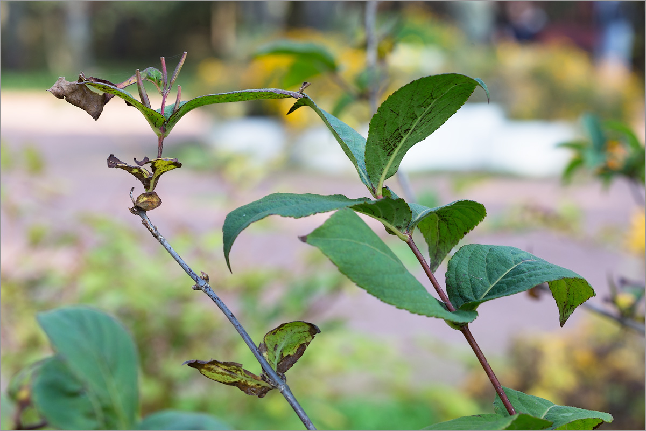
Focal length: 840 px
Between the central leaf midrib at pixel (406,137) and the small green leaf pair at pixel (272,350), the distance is 146 millimetres.
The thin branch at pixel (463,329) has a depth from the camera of 448 millimetres.
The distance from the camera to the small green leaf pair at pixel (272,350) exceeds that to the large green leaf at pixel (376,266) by 68 millimetres.
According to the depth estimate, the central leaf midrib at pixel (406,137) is 464 millimetres from the camera.
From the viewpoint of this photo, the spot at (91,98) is 464 millimetres away.
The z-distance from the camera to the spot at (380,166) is 468 millimetres.
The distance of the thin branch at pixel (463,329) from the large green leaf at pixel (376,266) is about 64 millimetres.
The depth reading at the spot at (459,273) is 479 millimetres.
